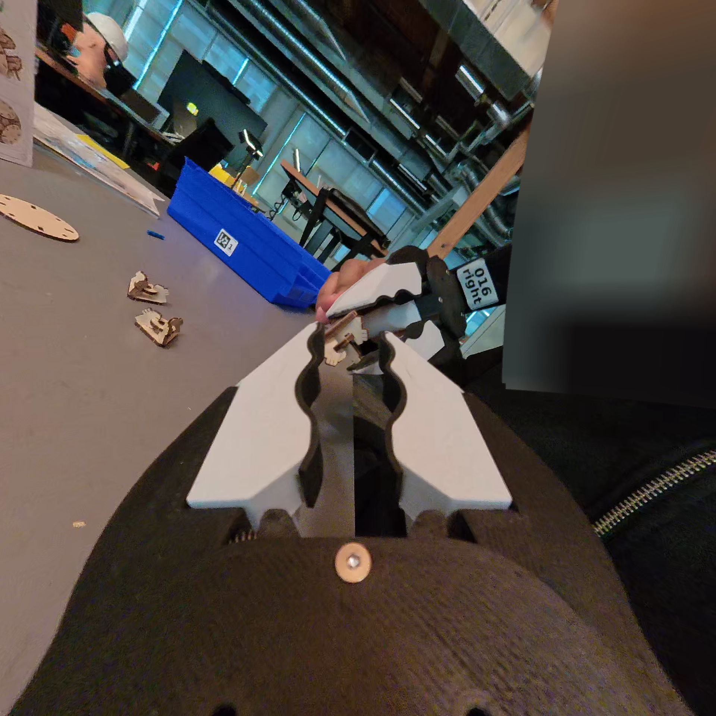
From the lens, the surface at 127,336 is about 21.0cm away.
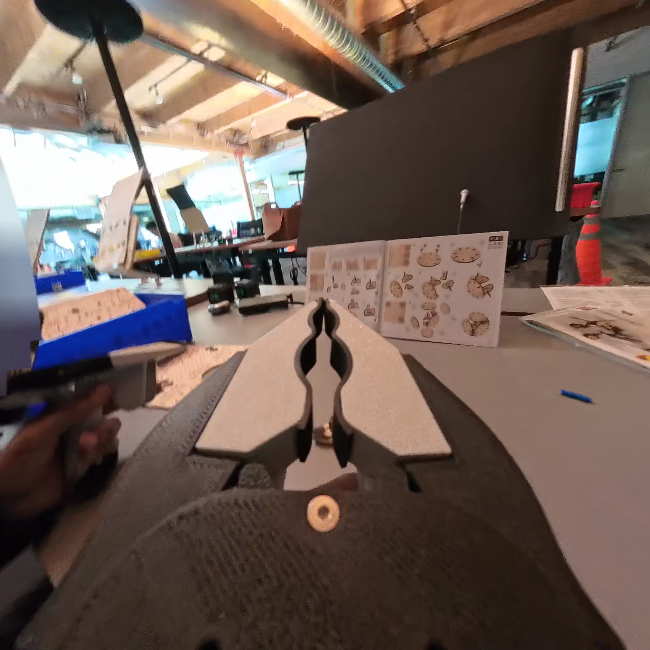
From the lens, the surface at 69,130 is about 468.7cm away.
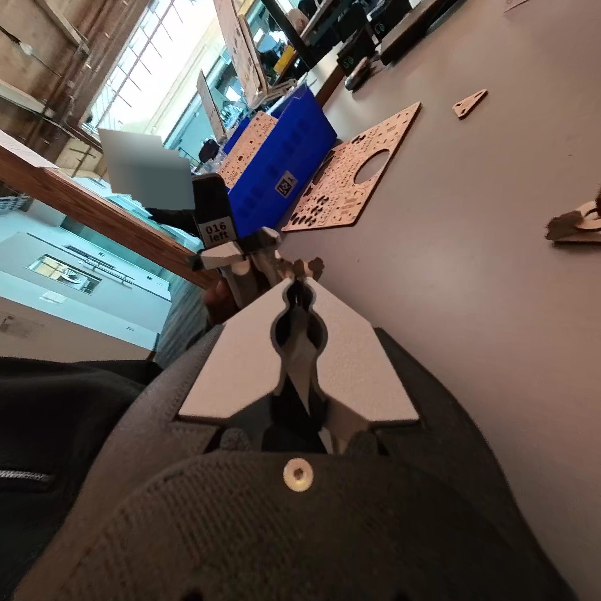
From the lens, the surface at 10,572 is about 14.6cm away.
